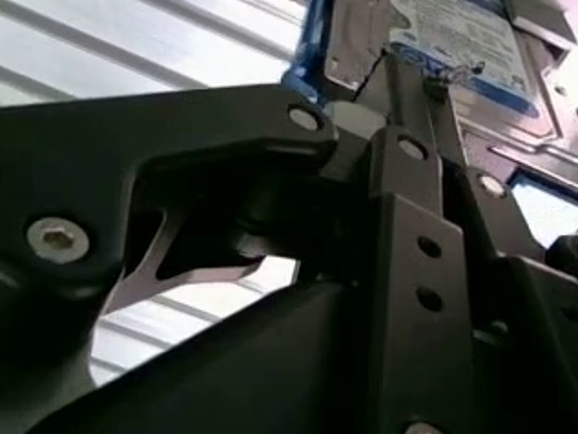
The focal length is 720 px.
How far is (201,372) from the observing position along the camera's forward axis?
0.235 ft

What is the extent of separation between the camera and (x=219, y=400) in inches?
2.75

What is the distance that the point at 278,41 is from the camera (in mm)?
368

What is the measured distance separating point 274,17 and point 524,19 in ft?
0.414

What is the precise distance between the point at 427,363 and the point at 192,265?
4.5 centimetres

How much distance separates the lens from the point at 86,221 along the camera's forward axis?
7.9 cm

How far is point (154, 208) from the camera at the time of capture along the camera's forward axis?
0.327 feet

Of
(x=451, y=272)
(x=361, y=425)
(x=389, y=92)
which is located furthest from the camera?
(x=389, y=92)

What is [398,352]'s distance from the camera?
0.246ft

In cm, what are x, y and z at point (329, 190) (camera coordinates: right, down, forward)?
(0.6, -0.4, 11.3)

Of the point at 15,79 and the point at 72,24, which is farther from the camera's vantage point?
the point at 15,79

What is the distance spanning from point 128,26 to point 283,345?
32.5 cm

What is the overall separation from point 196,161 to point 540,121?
0.174m

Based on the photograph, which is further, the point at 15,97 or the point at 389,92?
the point at 15,97

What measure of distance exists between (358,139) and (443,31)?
154mm

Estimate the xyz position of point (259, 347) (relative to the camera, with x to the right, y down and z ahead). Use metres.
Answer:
(-0.003, 0.013, 0.077)

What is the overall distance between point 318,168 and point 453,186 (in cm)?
2.6

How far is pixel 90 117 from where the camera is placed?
0.094 meters

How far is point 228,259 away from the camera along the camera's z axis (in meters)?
0.112

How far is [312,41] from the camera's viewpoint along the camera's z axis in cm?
22.9

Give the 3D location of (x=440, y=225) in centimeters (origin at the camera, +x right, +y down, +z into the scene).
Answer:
(2.1, 0.1, 10.0)

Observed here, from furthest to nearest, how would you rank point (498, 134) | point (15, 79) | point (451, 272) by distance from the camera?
point (15, 79)
point (498, 134)
point (451, 272)

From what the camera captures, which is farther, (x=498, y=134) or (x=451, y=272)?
(x=498, y=134)
